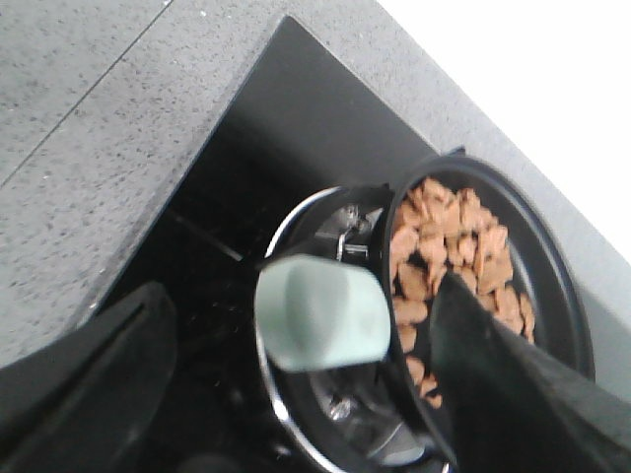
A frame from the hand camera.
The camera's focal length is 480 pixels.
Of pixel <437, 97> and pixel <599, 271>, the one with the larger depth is pixel <599, 271>.
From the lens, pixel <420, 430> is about 18.8 cm away.
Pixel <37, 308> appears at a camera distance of 19.8 cm.
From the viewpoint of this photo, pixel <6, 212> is 20.3 cm away.
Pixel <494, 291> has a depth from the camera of 27.3 cm.
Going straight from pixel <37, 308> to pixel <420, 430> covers 16.0 cm.
